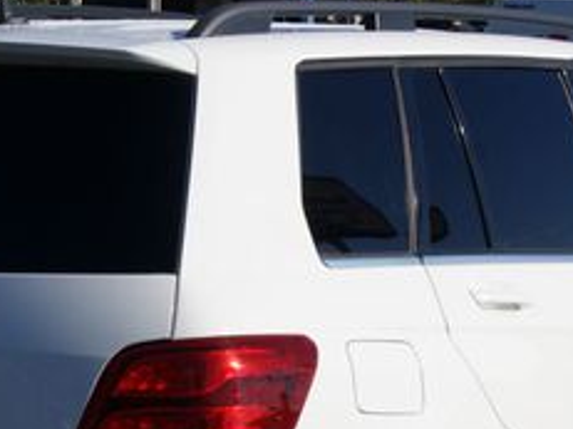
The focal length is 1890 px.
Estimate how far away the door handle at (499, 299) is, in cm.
381.5
